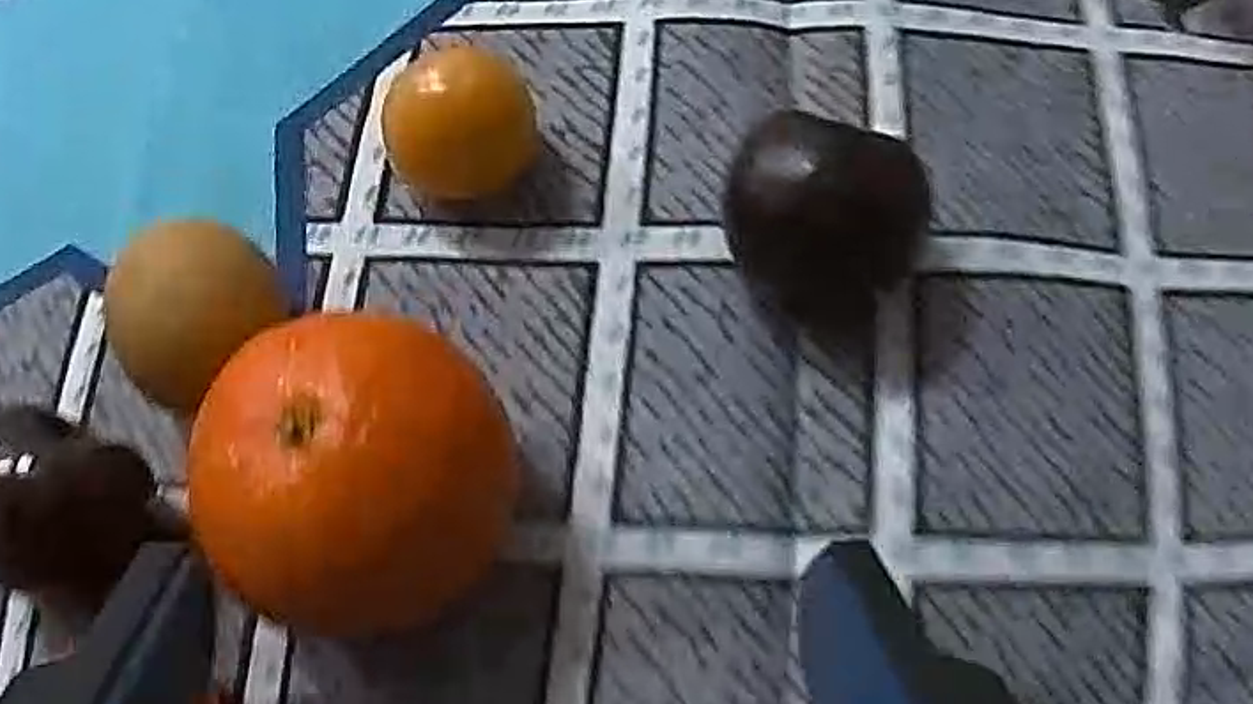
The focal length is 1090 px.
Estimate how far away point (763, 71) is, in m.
0.162
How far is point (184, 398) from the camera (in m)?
0.140
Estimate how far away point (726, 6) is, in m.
0.169
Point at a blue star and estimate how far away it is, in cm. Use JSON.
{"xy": [140, 82], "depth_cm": 18.2}
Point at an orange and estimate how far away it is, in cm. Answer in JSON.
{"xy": [347, 466], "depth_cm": 11.1}
